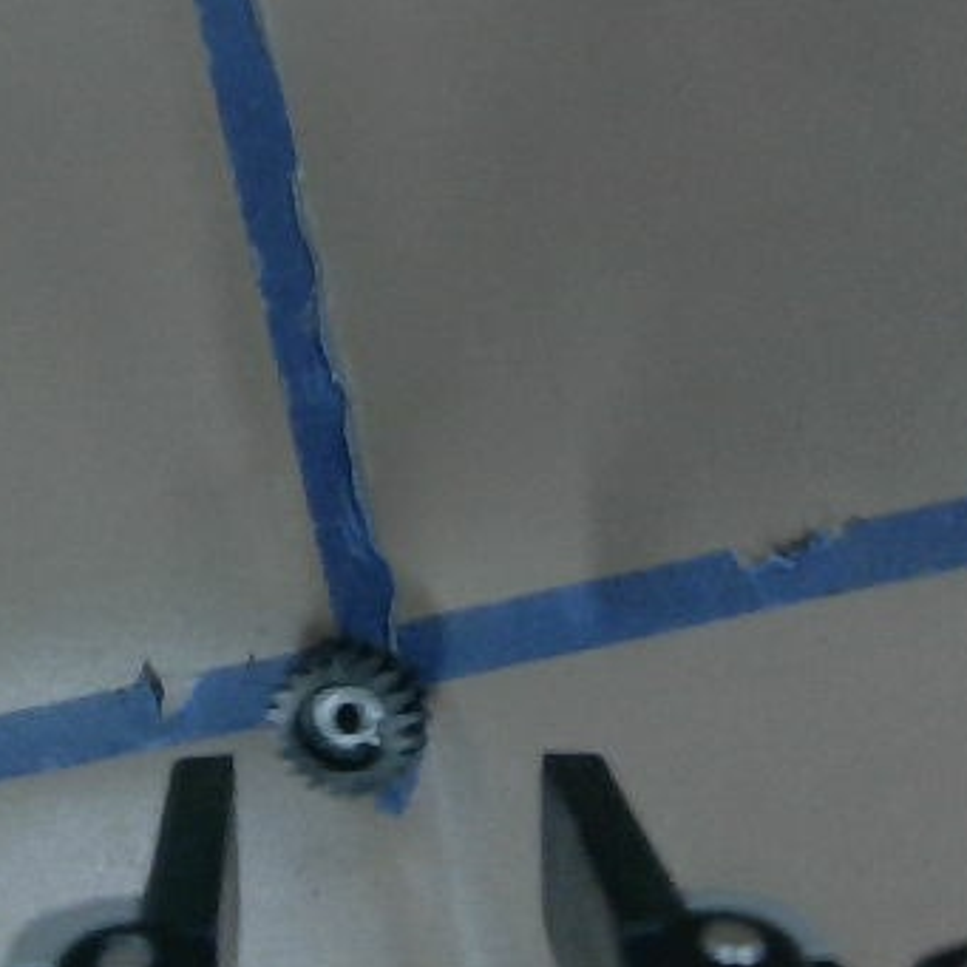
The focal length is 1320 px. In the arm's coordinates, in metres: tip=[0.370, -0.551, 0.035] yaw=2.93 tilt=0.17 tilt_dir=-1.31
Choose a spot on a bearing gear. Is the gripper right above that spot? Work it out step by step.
Bearing gear: at (350, 713)
Where the gripper would land: (389, 753)
Gap right in the picture ≈ -0.005 m
Gap up in the picture ≈ 0.006 m
Picture right, in the arm's axes = (cos(yaw), sin(yaw)) = (cos(2.93), sin(2.93)) = (-0.978, 0.210)
Picture up, in the arm's axes = (-sin(yaw), cos(yaw)) = (-0.210, -0.978)
Move = gap right · picture right + gap up · picture up = -0.005 · (-0.978, 0.210) + 0.006 · (-0.210, -0.978) = (0.004, -0.007) m
Target = tip + move = (0.370, -0.551) + (0.004, -0.007) = (0.374, -0.558) m
Distance to move = √(0.004² + (-0.007)²) = 0.008 m
Lined up (within 0.02 m)? 0.008 < 0.02, so yes
